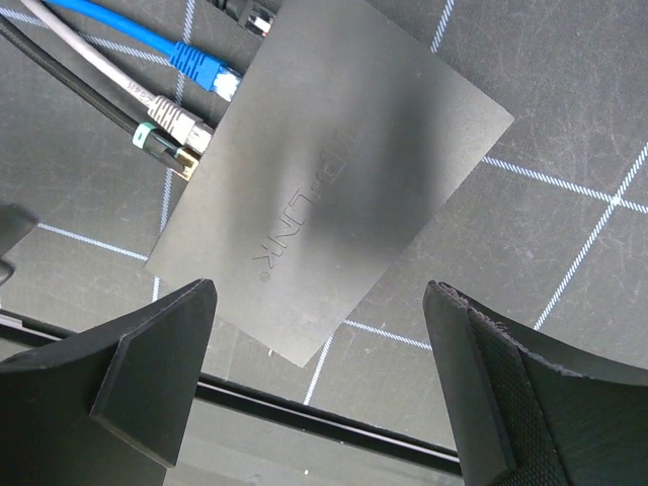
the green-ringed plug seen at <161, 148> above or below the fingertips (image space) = above
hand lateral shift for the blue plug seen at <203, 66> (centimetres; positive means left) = 5.0
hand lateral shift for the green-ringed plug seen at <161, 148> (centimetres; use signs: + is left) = 7.4
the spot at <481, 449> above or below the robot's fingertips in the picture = below
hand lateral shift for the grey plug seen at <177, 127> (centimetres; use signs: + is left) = 6.5
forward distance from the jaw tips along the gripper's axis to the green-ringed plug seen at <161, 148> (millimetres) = 70
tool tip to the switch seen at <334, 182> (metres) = 0.050
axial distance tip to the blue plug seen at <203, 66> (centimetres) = 8.4
